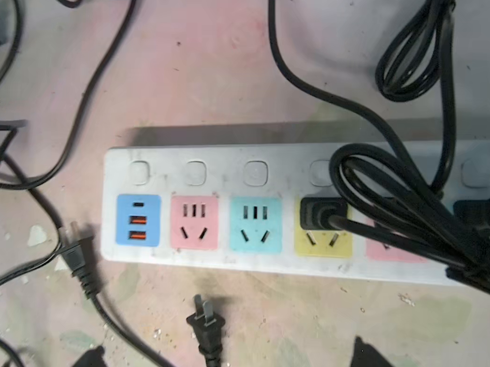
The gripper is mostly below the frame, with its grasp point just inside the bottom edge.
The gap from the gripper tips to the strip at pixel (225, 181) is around 5 inches.
